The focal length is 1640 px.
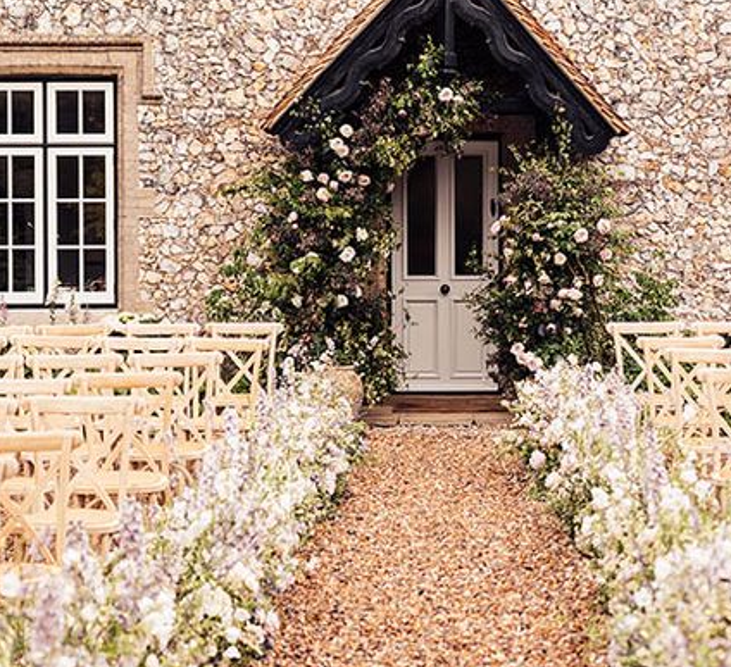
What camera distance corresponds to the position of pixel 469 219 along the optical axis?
16.2 m

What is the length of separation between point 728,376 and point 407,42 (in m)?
8.09

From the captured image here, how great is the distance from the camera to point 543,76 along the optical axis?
14191 millimetres

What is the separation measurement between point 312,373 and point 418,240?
351 cm

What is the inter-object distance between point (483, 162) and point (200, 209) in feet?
9.44

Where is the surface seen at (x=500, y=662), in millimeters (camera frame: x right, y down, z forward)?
(534, 1301, 6572)

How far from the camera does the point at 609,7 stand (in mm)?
15462

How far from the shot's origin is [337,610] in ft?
24.6

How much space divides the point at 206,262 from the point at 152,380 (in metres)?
7.27

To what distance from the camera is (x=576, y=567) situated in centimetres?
830

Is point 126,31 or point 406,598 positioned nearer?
point 406,598

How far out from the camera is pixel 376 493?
1090 cm

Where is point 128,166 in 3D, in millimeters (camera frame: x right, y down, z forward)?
(-2214, -1562, 15239)

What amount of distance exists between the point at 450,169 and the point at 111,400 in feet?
32.1

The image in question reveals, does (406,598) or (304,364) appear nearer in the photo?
(406,598)

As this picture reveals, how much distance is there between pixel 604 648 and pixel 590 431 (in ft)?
8.64

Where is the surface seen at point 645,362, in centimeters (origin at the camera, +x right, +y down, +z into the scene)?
(165, 17, 980)

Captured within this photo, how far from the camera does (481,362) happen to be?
1614cm

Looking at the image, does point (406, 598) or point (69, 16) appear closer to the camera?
point (406, 598)

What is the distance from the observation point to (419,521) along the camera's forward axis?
9820mm

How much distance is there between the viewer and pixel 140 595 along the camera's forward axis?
498 centimetres
